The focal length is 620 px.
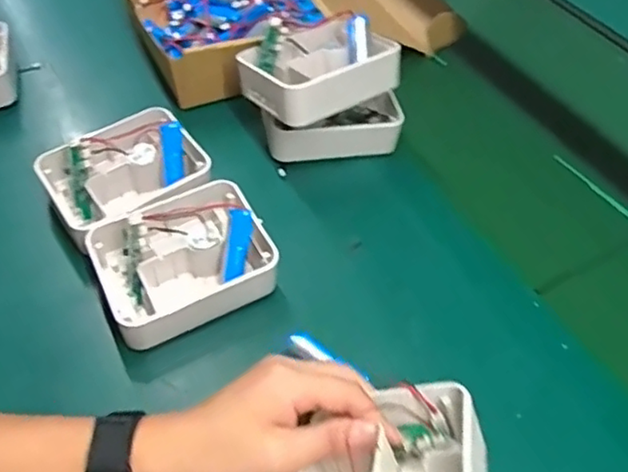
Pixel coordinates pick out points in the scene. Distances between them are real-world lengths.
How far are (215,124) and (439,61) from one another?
0.300 m

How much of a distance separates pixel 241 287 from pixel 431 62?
0.418 m

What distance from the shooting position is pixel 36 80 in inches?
25.56

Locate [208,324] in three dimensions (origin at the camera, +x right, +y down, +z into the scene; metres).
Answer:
(-0.083, 0.067, 0.492)

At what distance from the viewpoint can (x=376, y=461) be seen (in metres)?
0.359

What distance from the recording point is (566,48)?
49.61 inches

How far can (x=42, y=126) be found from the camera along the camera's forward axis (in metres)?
0.604

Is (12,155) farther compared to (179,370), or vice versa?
(12,155)

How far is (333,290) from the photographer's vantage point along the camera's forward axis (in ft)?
1.726

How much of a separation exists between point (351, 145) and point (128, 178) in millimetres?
209

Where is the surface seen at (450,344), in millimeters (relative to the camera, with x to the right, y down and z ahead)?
(105, 82, 502)

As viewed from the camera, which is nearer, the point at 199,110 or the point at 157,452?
the point at 157,452

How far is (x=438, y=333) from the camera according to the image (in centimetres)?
50.7

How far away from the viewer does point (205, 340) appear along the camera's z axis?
19.28 inches

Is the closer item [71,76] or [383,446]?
[383,446]

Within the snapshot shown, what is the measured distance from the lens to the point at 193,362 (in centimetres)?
48.6

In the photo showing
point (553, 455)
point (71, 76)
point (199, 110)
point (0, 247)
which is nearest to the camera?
point (553, 455)

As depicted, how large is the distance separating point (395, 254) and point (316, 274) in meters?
0.071

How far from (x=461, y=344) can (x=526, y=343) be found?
50mm

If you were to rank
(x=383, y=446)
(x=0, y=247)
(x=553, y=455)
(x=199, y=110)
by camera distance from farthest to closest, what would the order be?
(x=199, y=110) > (x=0, y=247) > (x=553, y=455) > (x=383, y=446)

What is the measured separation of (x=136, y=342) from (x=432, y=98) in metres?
0.430

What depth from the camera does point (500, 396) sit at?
1.584ft

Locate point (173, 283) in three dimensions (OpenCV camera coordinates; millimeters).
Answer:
(-114, 37, 508)
